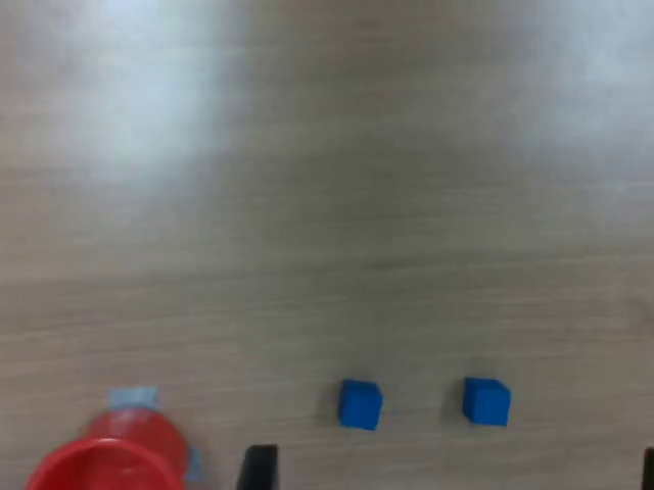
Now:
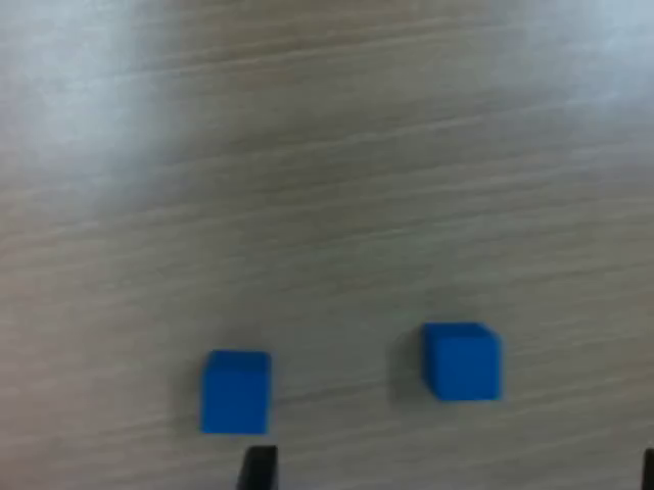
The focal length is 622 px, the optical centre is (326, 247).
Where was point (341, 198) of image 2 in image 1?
[428, 300]
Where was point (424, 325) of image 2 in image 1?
[465, 378]
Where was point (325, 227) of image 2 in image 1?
[417, 315]
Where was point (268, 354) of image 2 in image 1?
[376, 384]
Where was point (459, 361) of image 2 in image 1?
[487, 402]
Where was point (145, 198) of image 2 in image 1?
[319, 288]
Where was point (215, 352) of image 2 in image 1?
[346, 380]
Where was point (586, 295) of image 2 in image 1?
[560, 370]
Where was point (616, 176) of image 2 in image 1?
[585, 304]
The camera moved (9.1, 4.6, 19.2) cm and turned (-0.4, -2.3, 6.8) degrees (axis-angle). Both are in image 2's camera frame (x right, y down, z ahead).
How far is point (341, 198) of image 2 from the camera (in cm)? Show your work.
In image 1: (428, 300)
Lens distortion: small
With the camera's turn undone = (428, 300) rotated by (0.4, 2.3, -6.8) degrees = (459, 282)
Parallax in x = 459 - 341 = 118 px
Pixels from centre = 459 - 326 = 133 px
Depth = (focal length × move right - pixels from centre × move ahead) / parallax = (622 × 9.1 - 133 × 19.2) / 118 = (5660.2 - 2553.6) / 118 = 3106.6 / 118 = 26.3 cm
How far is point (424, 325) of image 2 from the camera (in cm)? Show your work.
In image 1: (465, 378)
Lens distortion: small
With the camera's turn undone = (465, 378) rotated by (0.4, 2.3, -6.8) degrees = (506, 356)
Parallax in x = 506 - 424 = 82 px
Pixels from centre = 506 - 326 = 180 px
Depth = (focal length × move right - pixels from centre × move ahead) / parallax = (622 × 9.1 - 180 × 19.2) / 82 = (5660.2 - 3456) / 82 = 2204.2 / 82 = 26.9 cm
